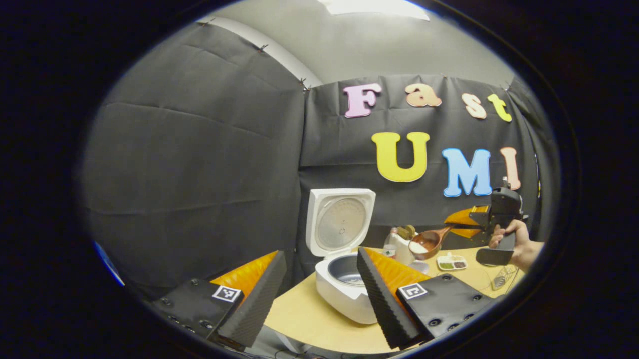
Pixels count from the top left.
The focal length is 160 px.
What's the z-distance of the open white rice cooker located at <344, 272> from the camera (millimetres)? Looks like 525 millimetres.
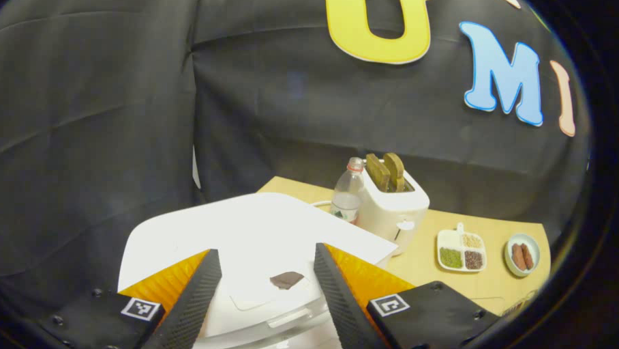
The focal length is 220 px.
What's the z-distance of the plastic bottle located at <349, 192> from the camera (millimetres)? Looks like 459 millimetres.
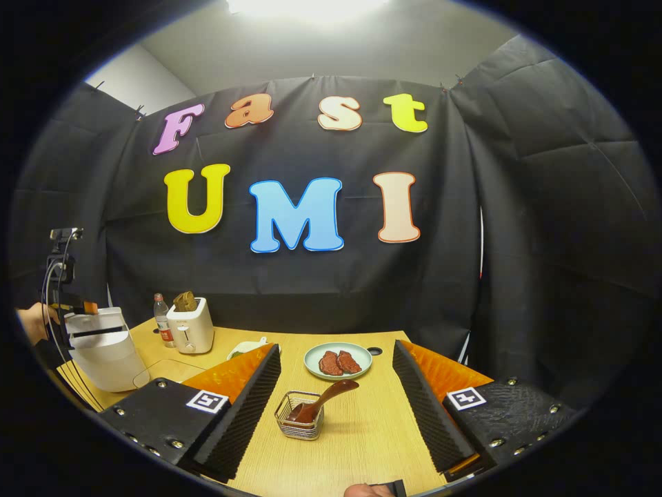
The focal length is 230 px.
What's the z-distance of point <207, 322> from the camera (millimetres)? Looks like 677 millimetres.
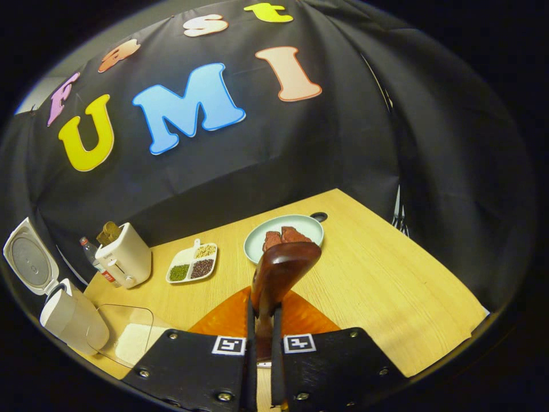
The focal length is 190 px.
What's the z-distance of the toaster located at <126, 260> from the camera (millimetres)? Looks like 381 millimetres.
